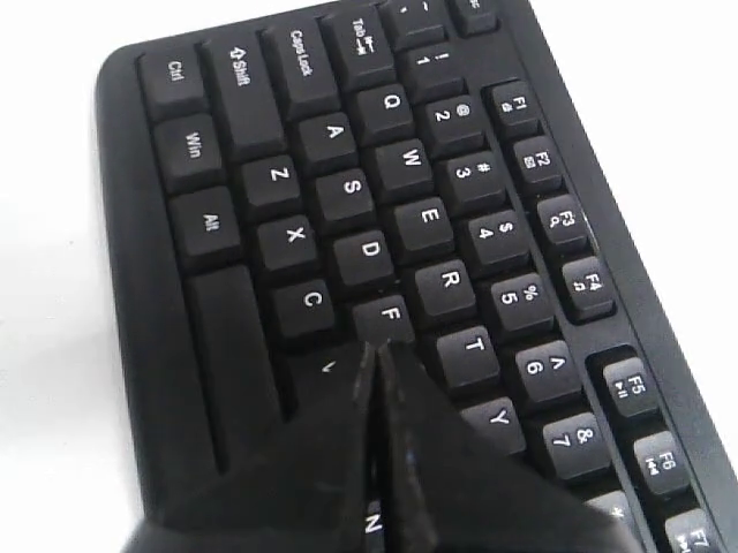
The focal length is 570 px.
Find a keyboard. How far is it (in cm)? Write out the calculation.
Pixel: (341, 173)
Edge pixels: (119, 323), (641, 264)
Span in the image = √((641 - 119)² + (323 - 264)²) = 525 px
Physical span ≈ 14.6 cm
Distance from the camera = focal length · physical span / span in the image = 570 · 14.6 / 525 = 15.9 cm
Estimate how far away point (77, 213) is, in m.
0.175
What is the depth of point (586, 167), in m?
0.169
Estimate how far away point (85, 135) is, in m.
0.182
